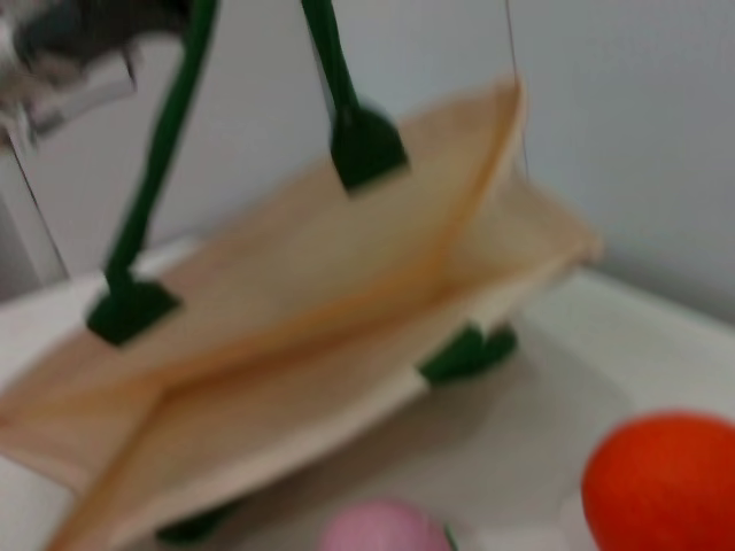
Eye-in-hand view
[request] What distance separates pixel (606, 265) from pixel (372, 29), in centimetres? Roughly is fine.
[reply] 39 centimetres.
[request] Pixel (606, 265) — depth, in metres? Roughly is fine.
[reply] 0.60 metres.
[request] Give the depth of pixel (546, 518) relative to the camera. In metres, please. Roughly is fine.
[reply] 0.34 metres.
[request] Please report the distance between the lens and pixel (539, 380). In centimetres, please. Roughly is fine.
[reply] 43 centimetres.
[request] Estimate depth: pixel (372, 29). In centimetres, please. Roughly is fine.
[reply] 79 centimetres.
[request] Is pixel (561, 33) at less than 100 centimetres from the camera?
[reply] Yes.
